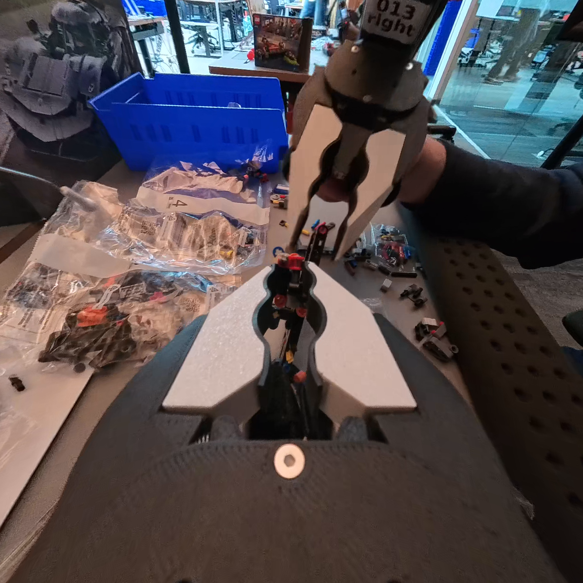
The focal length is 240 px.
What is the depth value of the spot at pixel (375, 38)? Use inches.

Around 6.9 in.

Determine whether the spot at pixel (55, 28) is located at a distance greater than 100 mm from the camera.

Yes.

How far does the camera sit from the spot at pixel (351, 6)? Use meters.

Around 2.182 m.

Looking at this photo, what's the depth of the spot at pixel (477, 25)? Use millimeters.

Around 3149 mm.

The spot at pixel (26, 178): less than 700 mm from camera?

Yes.

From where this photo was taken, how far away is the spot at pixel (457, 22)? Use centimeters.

Around 307.6 cm.

